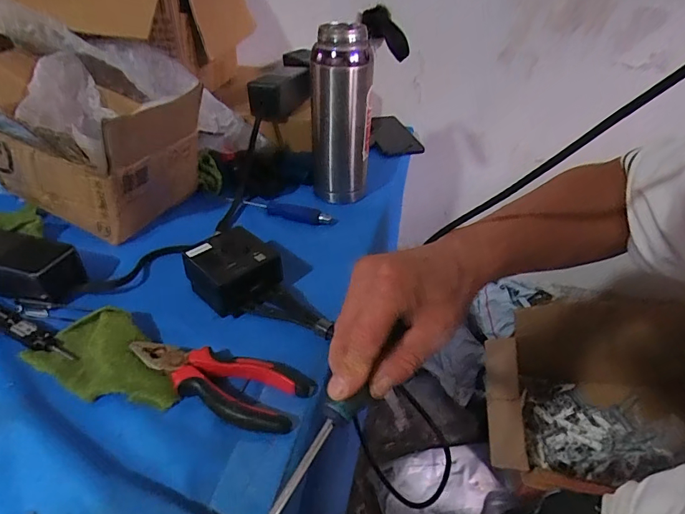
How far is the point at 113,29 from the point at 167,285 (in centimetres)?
62.0

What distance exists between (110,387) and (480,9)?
767 millimetres

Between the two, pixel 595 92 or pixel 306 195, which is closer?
pixel 306 195

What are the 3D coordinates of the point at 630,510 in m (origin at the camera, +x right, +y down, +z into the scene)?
(0.235, 0.207, 0.355)

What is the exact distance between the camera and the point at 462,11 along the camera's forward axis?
729mm

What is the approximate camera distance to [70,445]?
1.031 ft

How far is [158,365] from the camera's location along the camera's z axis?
365mm

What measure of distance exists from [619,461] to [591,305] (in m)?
0.312

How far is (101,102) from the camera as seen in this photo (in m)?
0.604

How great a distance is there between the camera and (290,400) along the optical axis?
0.363 metres

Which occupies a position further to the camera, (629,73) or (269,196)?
(629,73)

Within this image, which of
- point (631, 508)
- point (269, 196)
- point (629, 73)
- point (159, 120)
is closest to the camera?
point (631, 508)

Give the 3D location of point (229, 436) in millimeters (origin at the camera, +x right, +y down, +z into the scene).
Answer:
(-87, 138, 333)

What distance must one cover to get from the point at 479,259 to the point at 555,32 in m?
0.620

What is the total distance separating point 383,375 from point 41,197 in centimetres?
49.4

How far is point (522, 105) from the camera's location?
2.650 feet

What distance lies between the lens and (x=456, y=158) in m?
0.865

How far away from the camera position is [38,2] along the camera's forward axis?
2.688ft

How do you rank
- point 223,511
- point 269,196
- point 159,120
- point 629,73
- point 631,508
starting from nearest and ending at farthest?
point 223,511 → point 631,508 → point 159,120 → point 269,196 → point 629,73

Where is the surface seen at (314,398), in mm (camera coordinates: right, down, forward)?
(-24, 119, 364)

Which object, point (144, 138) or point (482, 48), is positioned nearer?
point (144, 138)

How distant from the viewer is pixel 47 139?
41.7cm

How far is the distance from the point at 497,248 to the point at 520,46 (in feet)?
1.953
